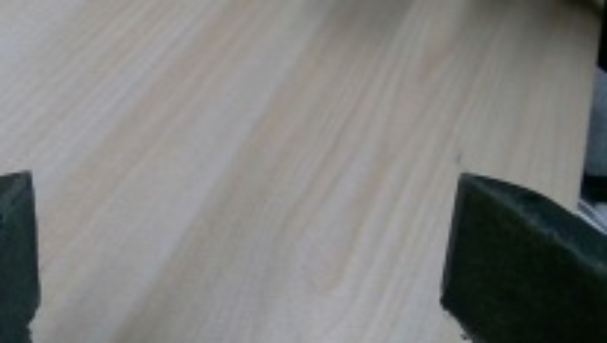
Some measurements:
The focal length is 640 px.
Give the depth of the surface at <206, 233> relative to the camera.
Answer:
156 mm.
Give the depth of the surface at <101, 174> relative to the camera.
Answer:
148 mm.
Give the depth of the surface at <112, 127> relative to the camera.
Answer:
157 mm.
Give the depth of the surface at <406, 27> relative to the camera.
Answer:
243 mm.
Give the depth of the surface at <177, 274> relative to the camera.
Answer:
146 mm.
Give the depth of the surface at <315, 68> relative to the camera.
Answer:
207 mm.
